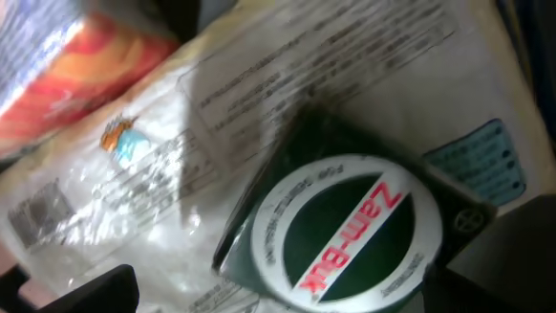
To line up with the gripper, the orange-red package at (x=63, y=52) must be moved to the right in this image.
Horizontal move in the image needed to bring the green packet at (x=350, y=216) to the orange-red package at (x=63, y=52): left.
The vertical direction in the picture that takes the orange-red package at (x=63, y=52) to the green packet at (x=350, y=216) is down.
